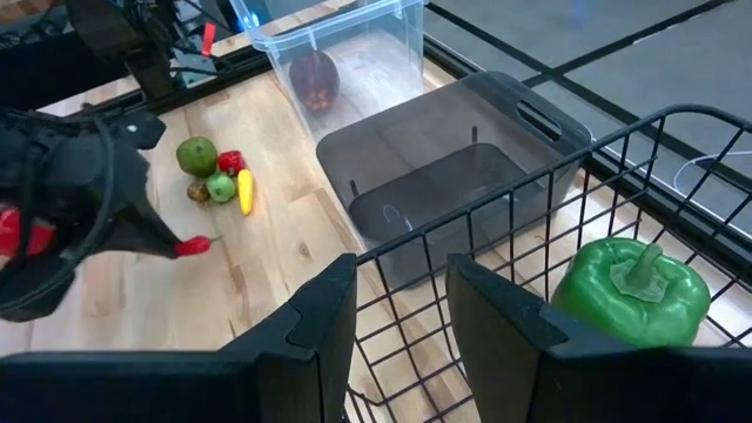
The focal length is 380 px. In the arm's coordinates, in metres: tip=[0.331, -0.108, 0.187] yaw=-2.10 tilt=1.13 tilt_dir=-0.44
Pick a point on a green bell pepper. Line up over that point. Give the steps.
Green bell pepper: pixel (629, 288)
Going straight down, the gripper lands: below the picture
Offset right in the picture ≈ 0.115 m
Offset up in the picture ≈ 0.053 m
Picture right, in the arm's axes = (cos(yaw), sin(yaw)) = (cos(-2.10), sin(-2.10)) = (-0.505, -0.863)
Picture up, in the arm's axes = (-sin(yaw), cos(yaw)) = (0.863, -0.505)
Move = offset right · picture right + offset up · picture up = 0.115 · (-0.505, -0.863) + 0.053 · (0.863, -0.505) = (-0.012, -0.126) m
Target = tip + move = (0.331, -0.108) + (-0.012, -0.126) = (0.319, -0.234) m
Distance to move = √((-0.012)² + (-0.126)²) = 0.127 m
Lined up before the move (within 0.02 m)? 0.127 ≥ 0.02, so no
